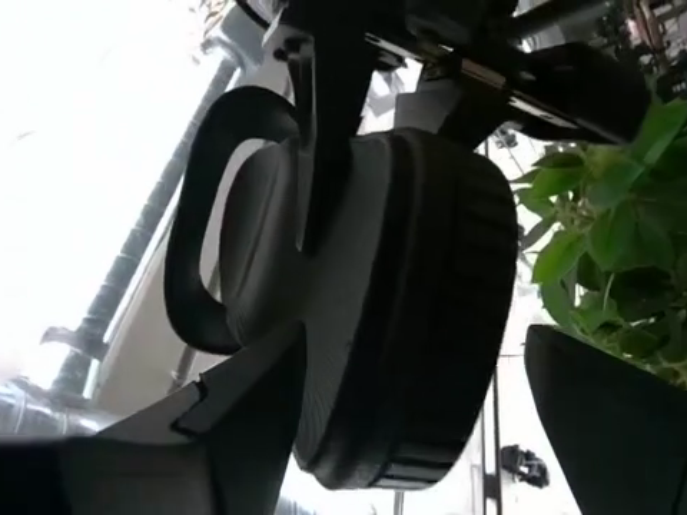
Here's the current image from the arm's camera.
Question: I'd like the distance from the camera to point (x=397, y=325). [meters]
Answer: 0.105

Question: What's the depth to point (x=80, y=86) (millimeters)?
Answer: 2308

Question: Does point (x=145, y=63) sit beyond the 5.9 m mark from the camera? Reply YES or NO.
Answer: NO

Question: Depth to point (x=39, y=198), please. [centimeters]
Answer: 215.7

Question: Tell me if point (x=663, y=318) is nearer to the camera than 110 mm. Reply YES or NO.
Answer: NO

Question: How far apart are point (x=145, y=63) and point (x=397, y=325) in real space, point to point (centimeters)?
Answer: 280.8

